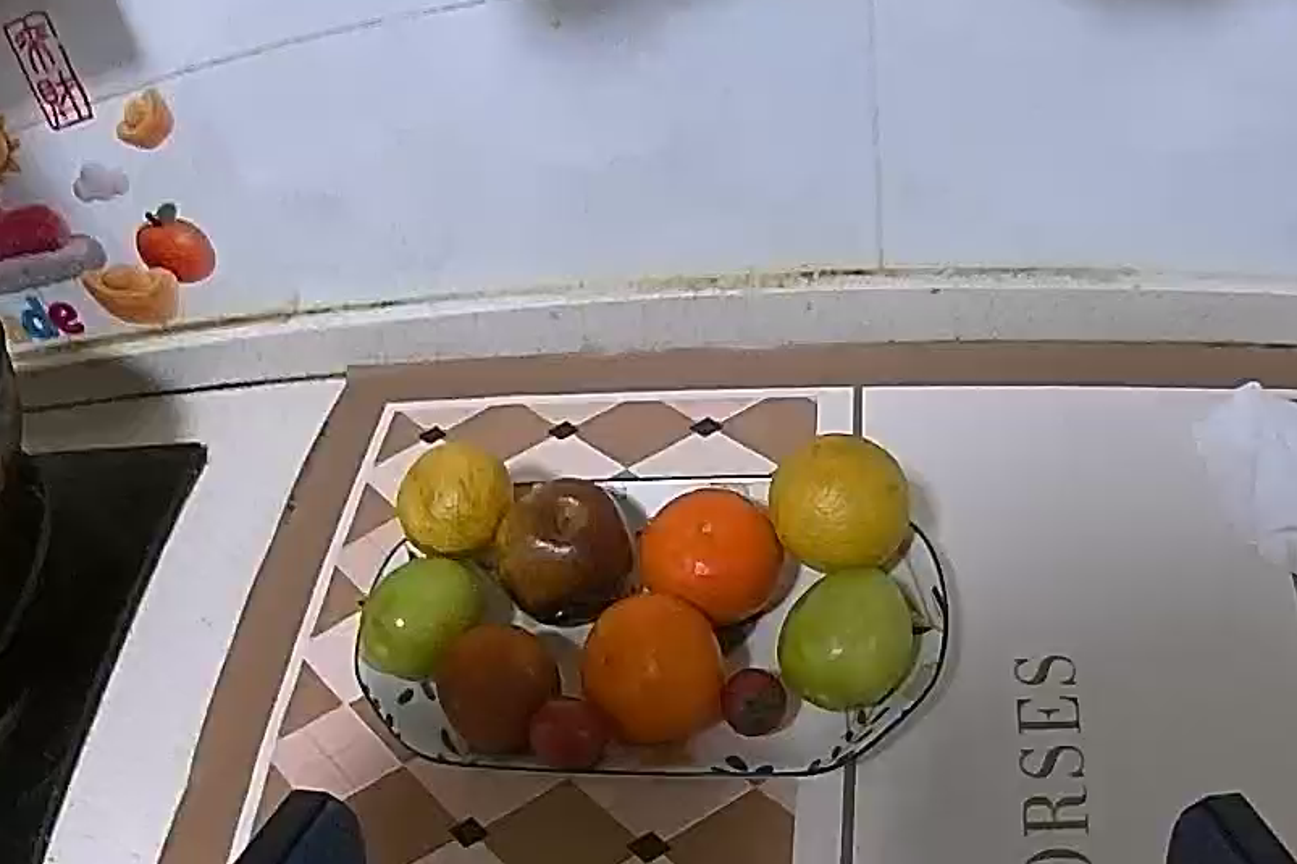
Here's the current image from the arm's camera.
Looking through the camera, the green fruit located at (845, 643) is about 39.4 cm away.
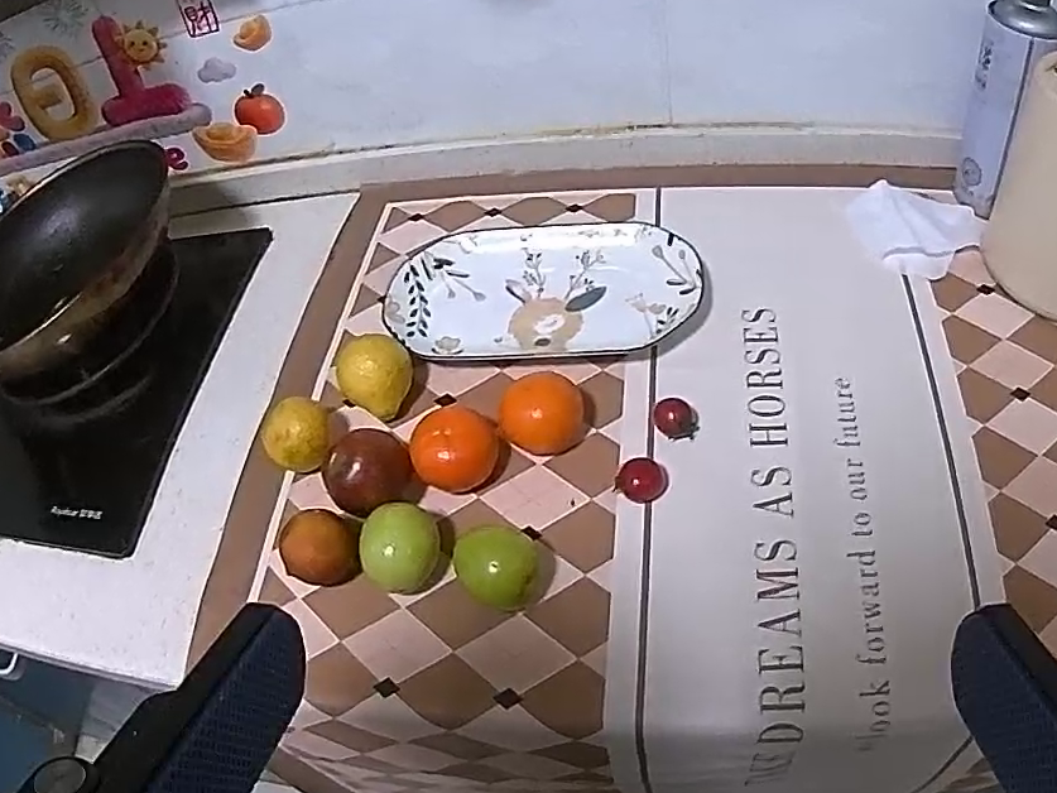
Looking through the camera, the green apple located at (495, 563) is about 47.3 cm away.
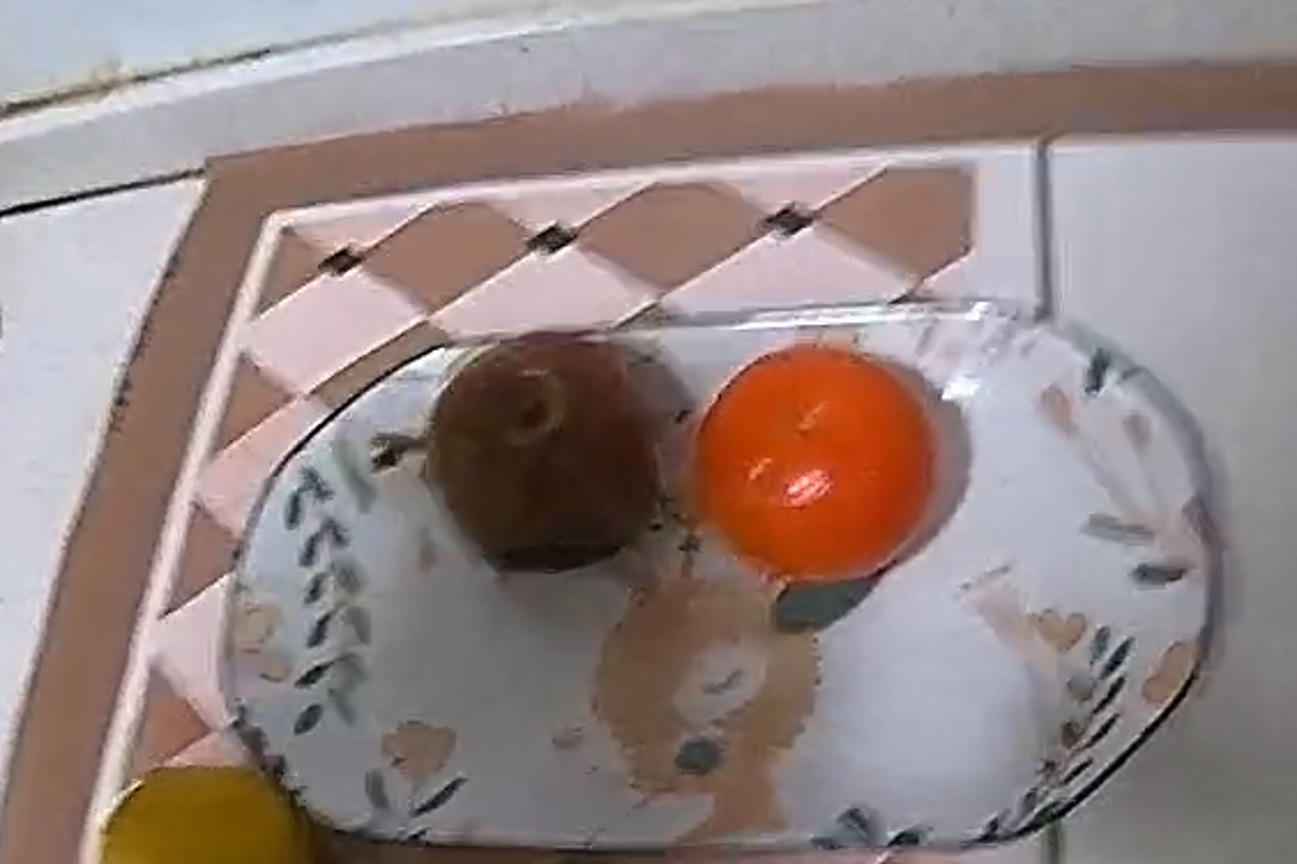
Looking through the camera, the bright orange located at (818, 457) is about 35.0 cm away.
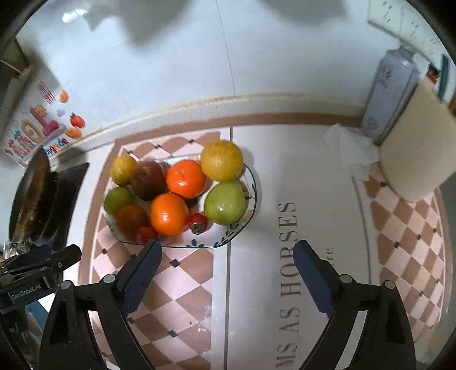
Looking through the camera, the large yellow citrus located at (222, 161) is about 22.4 cm away.
